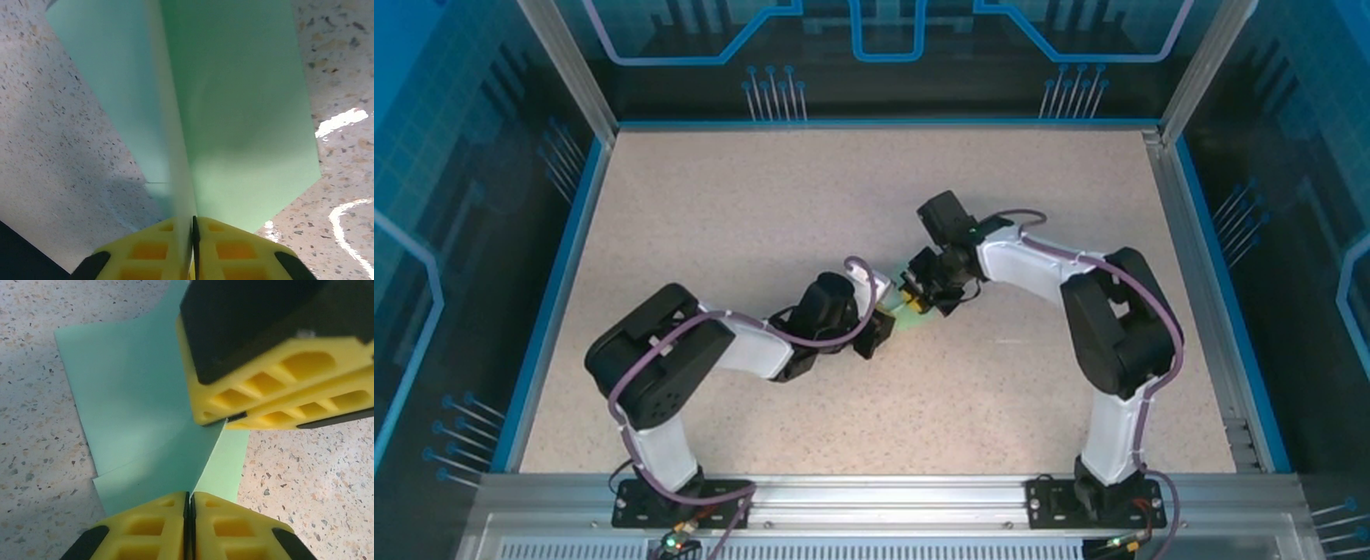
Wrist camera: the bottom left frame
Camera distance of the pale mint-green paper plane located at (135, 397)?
The camera is separated from the pale mint-green paper plane located at (135, 397) by 13.3 centimeters.
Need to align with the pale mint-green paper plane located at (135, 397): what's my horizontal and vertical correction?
You point straight at the pale mint-green paper plane located at (135, 397) after moving 3.3 centimeters left and 2.4 centimeters up.
